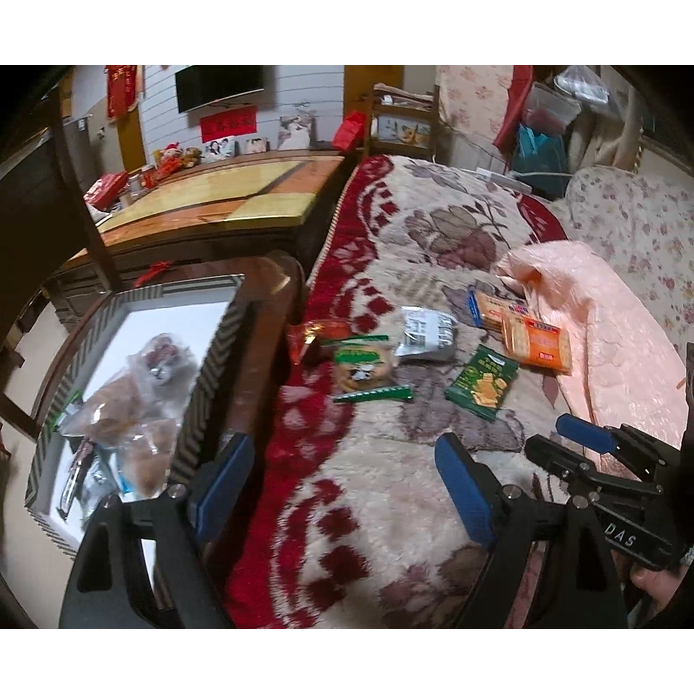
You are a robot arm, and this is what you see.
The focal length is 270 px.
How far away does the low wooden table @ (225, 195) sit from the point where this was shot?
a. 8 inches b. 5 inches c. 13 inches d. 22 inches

d. 22 inches

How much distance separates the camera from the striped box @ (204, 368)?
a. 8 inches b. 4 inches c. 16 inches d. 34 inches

a. 8 inches

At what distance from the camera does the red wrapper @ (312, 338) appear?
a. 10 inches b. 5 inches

a. 10 inches

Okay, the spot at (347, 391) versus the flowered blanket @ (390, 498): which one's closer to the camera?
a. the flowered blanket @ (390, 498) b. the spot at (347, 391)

a. the flowered blanket @ (390, 498)

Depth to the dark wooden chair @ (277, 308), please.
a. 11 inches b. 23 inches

a. 11 inches

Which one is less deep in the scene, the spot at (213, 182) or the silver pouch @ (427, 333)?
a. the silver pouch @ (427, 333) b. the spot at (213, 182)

a. the silver pouch @ (427, 333)

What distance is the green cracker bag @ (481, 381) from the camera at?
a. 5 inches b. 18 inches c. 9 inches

c. 9 inches

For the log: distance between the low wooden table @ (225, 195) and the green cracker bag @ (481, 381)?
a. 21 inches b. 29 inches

b. 29 inches

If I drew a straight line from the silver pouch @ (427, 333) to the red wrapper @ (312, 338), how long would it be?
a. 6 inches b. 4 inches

b. 4 inches

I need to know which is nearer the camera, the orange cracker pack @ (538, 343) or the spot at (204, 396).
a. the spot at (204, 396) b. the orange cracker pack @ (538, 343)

a. the spot at (204, 396)

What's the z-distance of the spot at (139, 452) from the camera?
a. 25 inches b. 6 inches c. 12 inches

b. 6 inches

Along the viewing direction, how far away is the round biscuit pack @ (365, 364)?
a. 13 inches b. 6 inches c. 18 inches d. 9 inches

d. 9 inches

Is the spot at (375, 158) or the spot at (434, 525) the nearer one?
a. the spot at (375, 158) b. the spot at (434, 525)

b. the spot at (434, 525)

